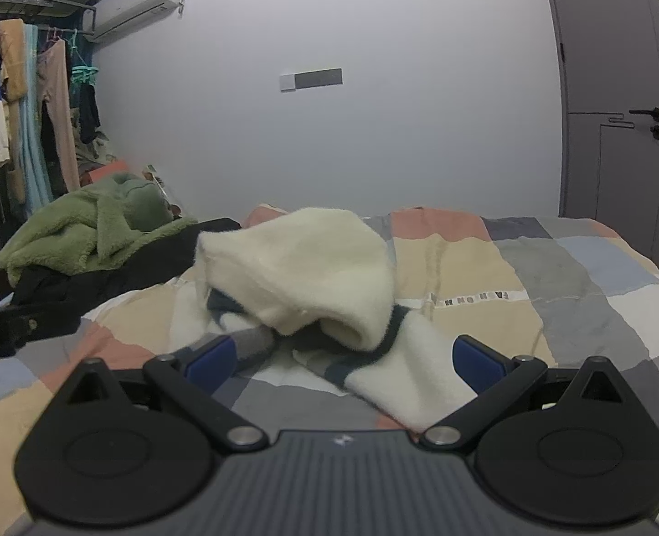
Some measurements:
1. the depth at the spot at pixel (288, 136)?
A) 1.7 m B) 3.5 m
A
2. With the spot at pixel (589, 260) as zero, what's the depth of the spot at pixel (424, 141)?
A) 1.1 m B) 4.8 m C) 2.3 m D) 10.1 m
A
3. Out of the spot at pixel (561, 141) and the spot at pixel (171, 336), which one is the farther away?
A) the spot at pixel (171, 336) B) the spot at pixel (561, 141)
B
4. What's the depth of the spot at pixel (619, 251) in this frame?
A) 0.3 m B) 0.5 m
B
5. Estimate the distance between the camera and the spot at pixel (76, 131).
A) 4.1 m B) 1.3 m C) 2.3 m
B
